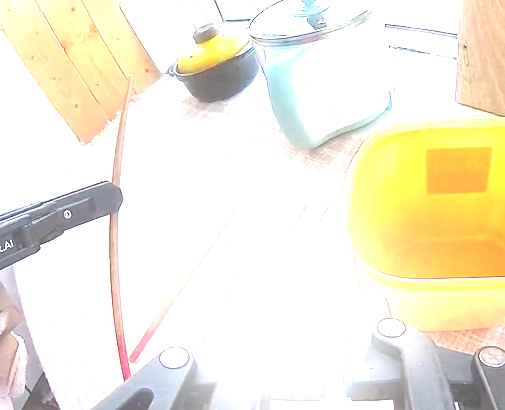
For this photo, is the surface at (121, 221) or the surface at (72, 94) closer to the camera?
surface at (121, 221)
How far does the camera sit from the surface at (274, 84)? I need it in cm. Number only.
32.6
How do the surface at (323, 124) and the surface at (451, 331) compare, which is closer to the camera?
surface at (451, 331)
